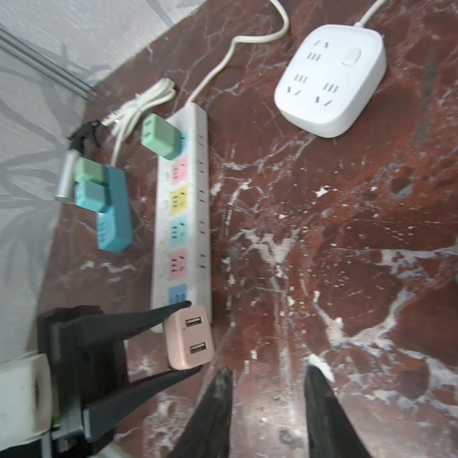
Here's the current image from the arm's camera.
Suppose the robot is aiming for the white power strip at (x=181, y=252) but is positioned above the square white socket block at (x=337, y=67) by mistake. To fix this, should it move right or left?
Options: right | left
left
Which piece, right or left, would the square white socket block at (x=337, y=67) land in if the picture were sliced top to bottom at a point between the square white socket block at (x=337, y=67) and the white power strip?
Options: left | right
right
